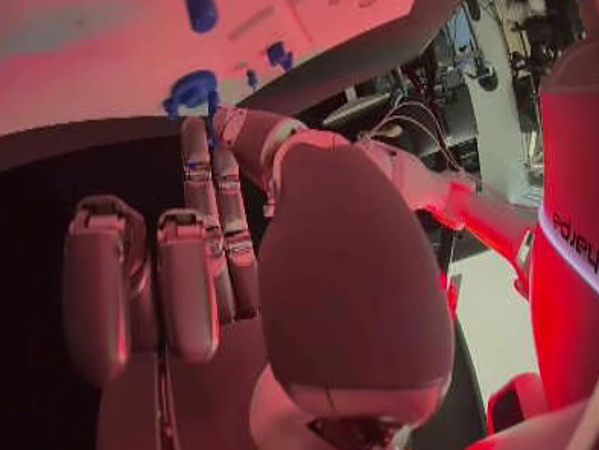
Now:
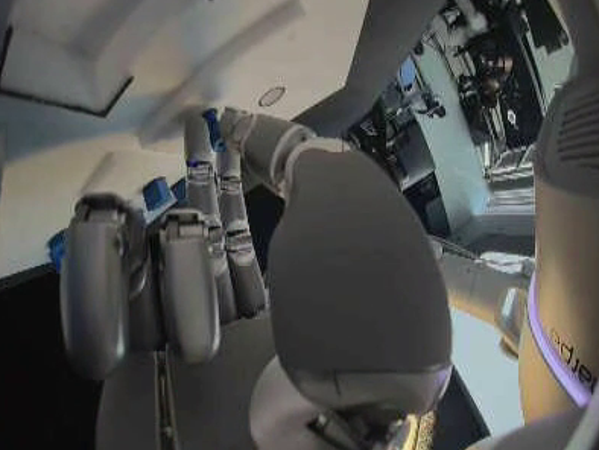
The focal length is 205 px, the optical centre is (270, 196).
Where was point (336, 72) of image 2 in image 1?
[405, 0]
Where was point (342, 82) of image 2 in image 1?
[406, 11]
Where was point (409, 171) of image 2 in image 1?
[453, 131]
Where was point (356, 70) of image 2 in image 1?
[418, 4]
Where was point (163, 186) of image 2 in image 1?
[284, 49]
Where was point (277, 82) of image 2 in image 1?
out of view
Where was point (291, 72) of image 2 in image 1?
out of view
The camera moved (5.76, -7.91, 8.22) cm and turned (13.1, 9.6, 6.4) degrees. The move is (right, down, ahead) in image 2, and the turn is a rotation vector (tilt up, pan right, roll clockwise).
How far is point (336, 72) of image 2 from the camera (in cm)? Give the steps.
Same point in image 1: (405, 0)
Lens distortion: too large to triangulate
Estimated depth: about 18.2 cm
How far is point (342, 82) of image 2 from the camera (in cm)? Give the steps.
Same point in image 1: (406, 11)
Lens distortion: too large to triangulate
Estimated depth: about 21.8 cm
